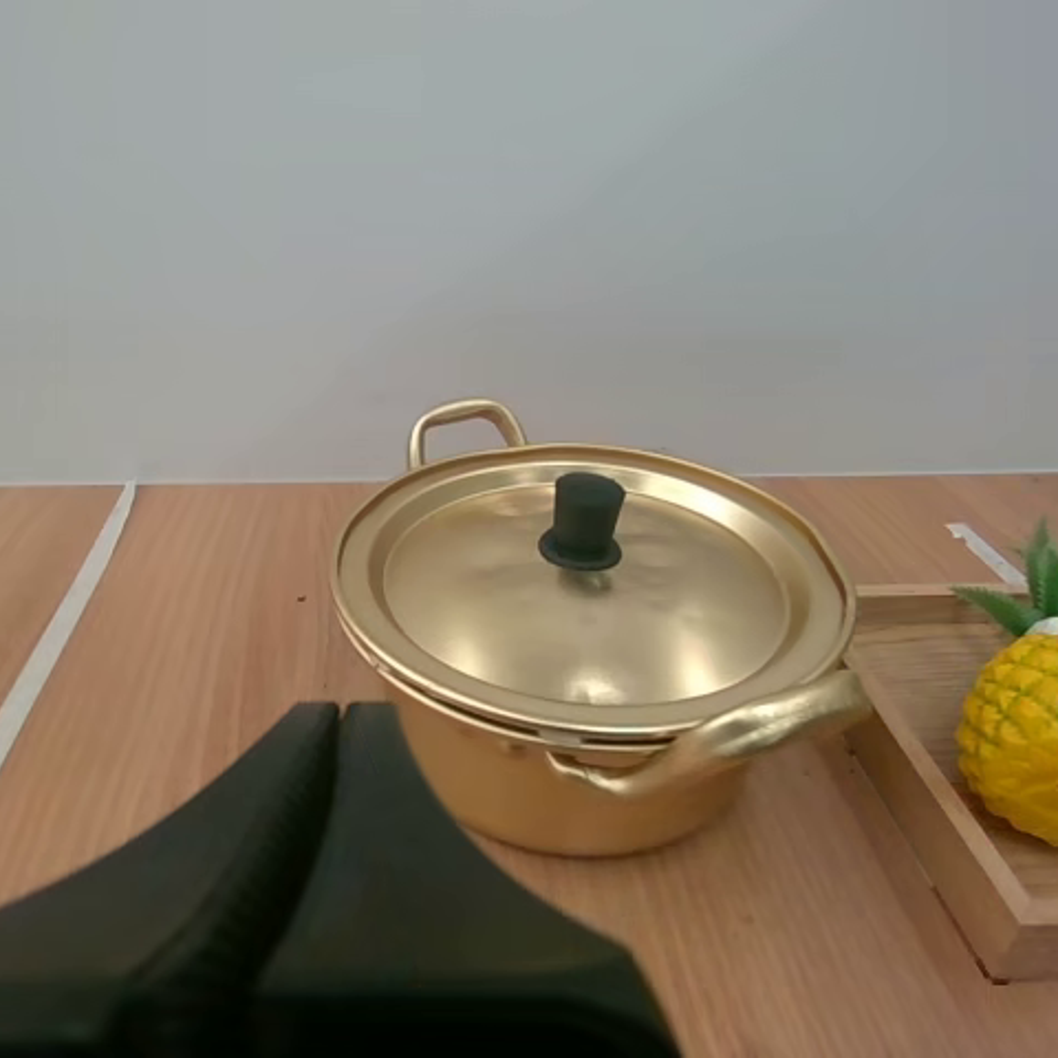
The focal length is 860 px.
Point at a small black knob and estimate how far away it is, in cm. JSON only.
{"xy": [580, 541], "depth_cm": 27.8}
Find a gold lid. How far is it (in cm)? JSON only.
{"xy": [726, 605], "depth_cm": 27.1}
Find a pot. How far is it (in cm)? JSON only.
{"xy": [594, 627], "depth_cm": 25.8}
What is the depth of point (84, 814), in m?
0.29
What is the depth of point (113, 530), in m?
0.45
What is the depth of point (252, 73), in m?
0.39
